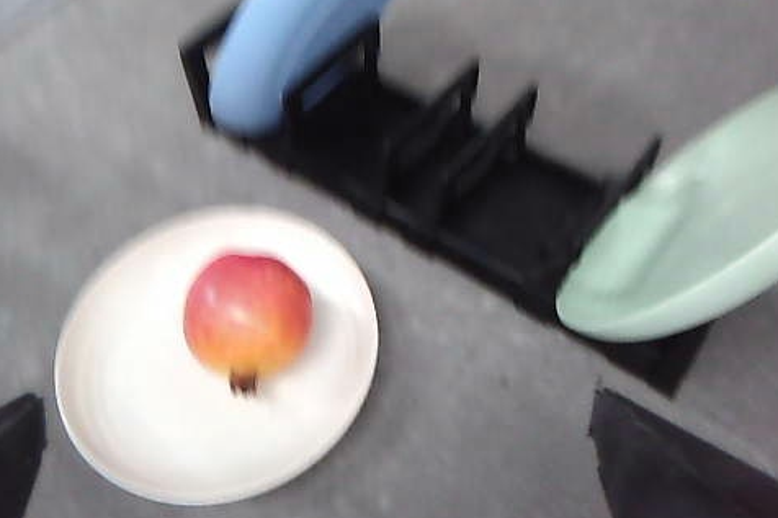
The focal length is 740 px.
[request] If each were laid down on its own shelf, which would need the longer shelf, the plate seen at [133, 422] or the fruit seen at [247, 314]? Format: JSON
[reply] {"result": "the plate"}
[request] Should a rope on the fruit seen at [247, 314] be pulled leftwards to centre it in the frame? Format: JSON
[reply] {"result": "no"}
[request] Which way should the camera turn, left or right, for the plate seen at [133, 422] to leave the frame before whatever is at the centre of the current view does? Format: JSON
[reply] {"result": "right"}
